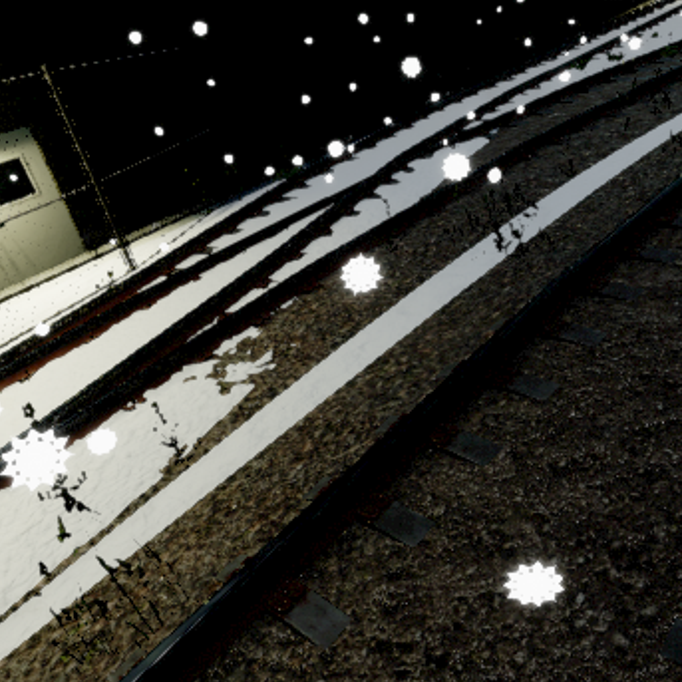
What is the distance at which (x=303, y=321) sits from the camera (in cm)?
608

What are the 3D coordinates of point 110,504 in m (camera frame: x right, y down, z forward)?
(-1.52, 1.07, 4.32)

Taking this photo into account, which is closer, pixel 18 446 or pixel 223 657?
pixel 18 446

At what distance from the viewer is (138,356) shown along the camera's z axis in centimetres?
582

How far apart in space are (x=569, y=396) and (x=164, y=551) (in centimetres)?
255

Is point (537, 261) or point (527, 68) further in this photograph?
point (527, 68)

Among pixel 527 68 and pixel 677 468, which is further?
pixel 527 68

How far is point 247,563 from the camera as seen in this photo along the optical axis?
301 centimetres

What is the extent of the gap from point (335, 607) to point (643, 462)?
1.66 metres

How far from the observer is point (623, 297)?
4657mm

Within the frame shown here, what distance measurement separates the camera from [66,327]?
24.7 feet

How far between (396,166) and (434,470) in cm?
761

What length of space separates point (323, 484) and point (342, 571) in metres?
0.67

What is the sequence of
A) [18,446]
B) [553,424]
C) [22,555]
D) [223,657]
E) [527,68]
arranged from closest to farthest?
[18,446] < [223,657] < [553,424] < [22,555] < [527,68]

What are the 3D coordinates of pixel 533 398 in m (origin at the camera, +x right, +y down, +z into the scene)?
(1.19, 0.35, 3.89)

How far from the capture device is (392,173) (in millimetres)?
10033

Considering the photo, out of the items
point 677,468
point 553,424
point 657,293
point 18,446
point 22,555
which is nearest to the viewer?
point 18,446

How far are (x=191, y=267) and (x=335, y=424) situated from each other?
4436 millimetres

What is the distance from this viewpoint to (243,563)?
10.4ft

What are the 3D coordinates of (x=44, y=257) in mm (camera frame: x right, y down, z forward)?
(-5507, -1578, 11944)

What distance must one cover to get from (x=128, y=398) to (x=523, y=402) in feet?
10.6

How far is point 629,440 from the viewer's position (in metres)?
3.33

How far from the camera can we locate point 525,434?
3615mm
